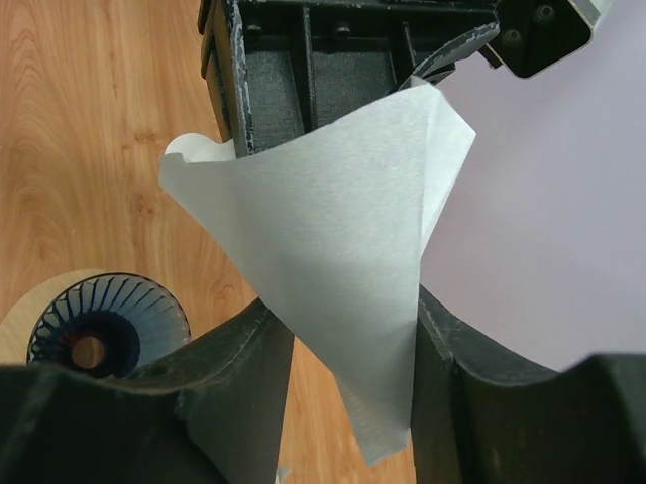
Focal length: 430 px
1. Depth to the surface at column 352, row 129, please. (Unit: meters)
~0.098 m
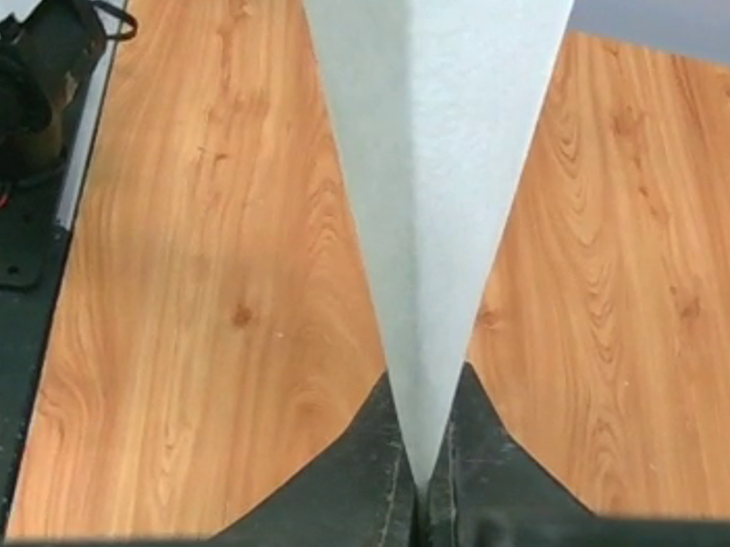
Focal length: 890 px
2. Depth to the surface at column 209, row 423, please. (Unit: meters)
~0.559 m
